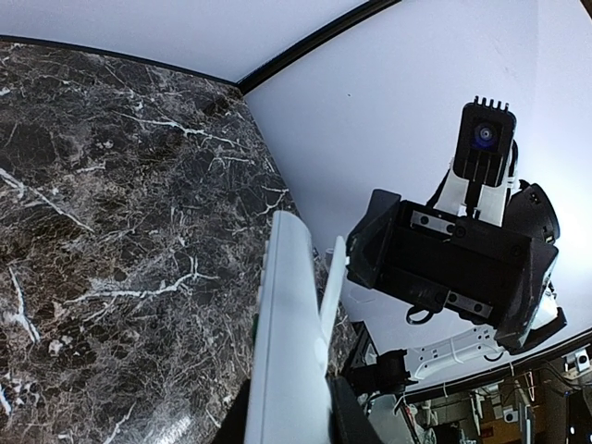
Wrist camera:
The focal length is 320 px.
Depth difference? the surface at (x=110, y=85) vs. the remote @ (x=289, y=351). Answer: I'd say 31.7 centimetres.
Need to know if the surface at (x=203, y=417) is further from the camera than the surface at (x=478, y=318). Answer: yes
Please tell me the depth of the surface at (x=349, y=55) as seen from the camera. Answer: About 71.1 centimetres from the camera.
What is the true 3D distance from the remote @ (x=289, y=351) to the surface at (x=203, y=417)? Answer: The distance is about 33.0 centimetres.
what is distance of the surface at (x=162, y=206) to the camera Answer: Around 40.6 centimetres.
Is the surface at (x=81, y=12) farther from the camera than the surface at (x=340, y=394), or is it the other way around? Answer: Farther: the surface at (x=81, y=12)
Tell me the distance between the surface at (x=81, y=12) and the surface at (x=478, y=318). Answer: They're about 57.8 centimetres apart.
Next, the distance between the surface at (x=110, y=85) and the surface at (x=349, y=55). Answer: Just about 56.7 centimetres.
